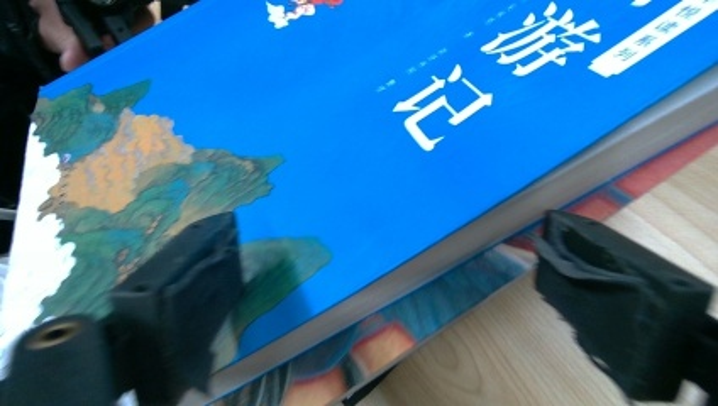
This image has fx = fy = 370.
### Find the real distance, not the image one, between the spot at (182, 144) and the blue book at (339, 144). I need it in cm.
About 5.4 cm

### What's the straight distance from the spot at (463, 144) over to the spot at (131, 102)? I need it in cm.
About 13.6 cm

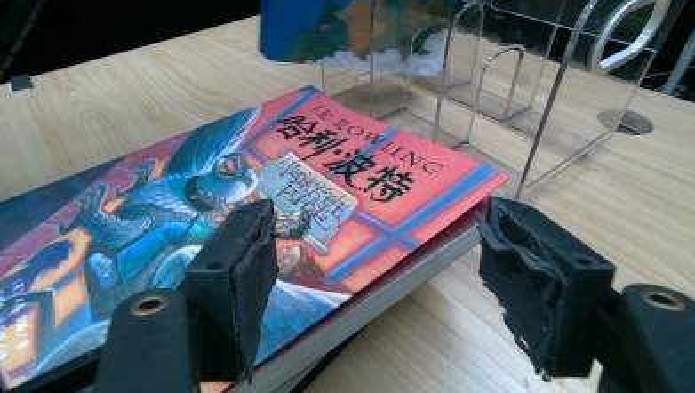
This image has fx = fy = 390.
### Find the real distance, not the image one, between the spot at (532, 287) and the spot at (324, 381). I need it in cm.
About 15.0 cm

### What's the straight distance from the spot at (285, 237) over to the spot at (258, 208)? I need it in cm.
About 8.3 cm

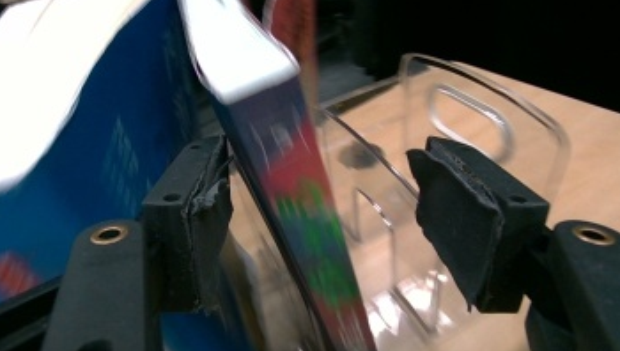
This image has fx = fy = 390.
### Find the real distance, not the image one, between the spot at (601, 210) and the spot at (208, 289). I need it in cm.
About 37.8 cm

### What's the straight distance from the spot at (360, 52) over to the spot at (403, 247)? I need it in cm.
About 136.5 cm

